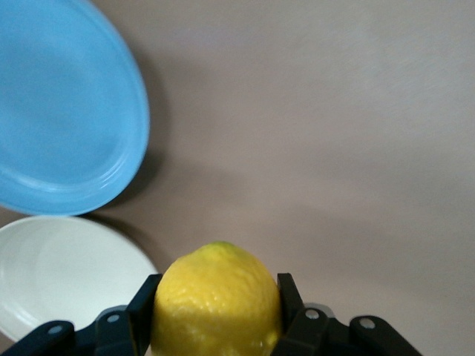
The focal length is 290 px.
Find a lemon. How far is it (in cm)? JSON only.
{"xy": [217, 308], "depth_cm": 11.6}
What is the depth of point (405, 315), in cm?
34.9
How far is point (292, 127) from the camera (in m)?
0.266
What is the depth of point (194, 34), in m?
0.238
